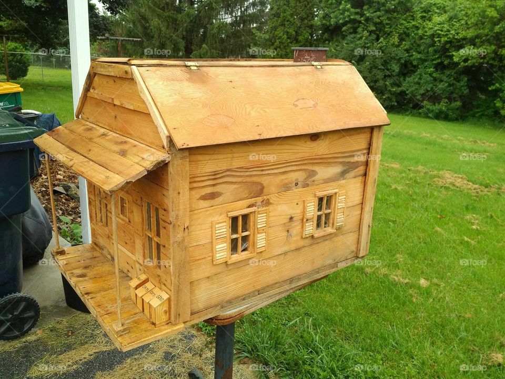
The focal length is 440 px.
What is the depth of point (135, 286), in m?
2.438
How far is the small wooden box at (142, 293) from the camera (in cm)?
235.7
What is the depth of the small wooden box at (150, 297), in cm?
227.9
